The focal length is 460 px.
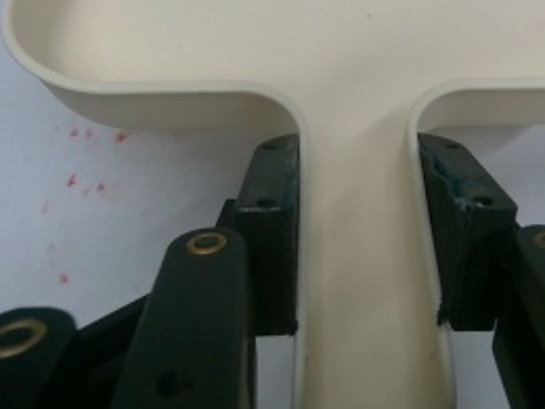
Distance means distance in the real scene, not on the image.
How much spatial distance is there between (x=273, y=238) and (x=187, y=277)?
0.63 inches

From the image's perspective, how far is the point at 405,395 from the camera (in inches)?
3.60

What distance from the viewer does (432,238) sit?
87 mm

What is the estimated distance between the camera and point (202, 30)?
148 millimetres

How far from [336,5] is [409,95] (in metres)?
0.043

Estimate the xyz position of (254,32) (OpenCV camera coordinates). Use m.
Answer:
(-0.005, -0.054, 0.145)

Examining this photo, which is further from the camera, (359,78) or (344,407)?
(359,78)

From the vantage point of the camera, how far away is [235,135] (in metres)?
0.159

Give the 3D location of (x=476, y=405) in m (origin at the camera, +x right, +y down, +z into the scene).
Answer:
(0.062, 0.061, 0.131)

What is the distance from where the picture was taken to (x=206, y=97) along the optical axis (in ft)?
0.355

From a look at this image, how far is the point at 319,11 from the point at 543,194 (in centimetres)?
9.3

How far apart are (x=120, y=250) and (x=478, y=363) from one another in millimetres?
121

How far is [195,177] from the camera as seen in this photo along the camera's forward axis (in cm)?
15.9

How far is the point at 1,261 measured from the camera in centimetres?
16.6

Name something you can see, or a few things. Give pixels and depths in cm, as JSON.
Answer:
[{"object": "dustpan", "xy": [340, 47], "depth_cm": 13.8}]

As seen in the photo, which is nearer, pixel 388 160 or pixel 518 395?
pixel 518 395

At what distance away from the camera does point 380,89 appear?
127mm
